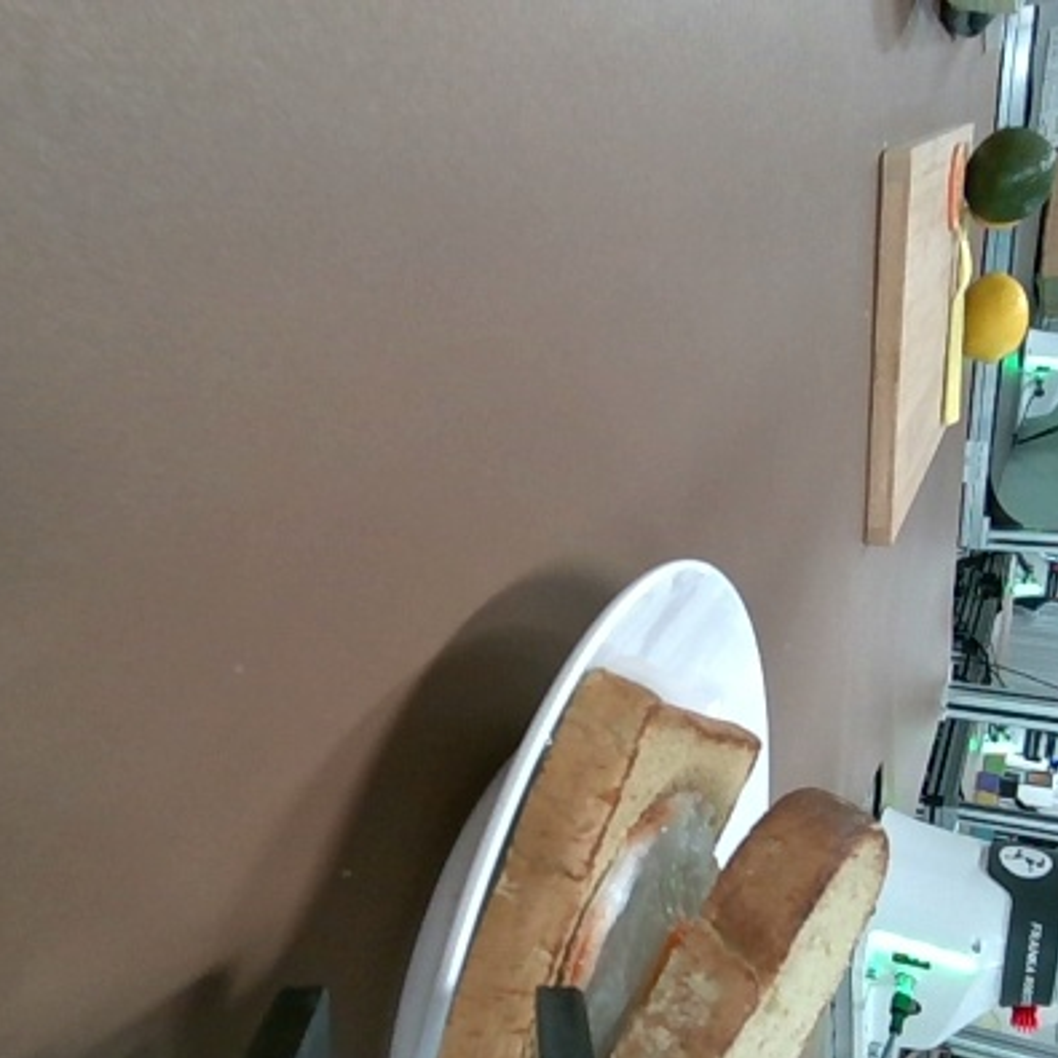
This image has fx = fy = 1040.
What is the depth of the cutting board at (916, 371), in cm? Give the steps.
Physical size ≈ 23.8 cm
Opposite edges: (910, 506), (928, 137)
Size in pixels = √((928 − 910)² + (506 − 137)²) = 369 px
Distance = focal length × physical size / size in pixels = 1040 × 23.8 / 369 = 67.1 cm
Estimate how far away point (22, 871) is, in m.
0.13
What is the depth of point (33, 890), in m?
0.13
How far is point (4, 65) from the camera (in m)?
0.11
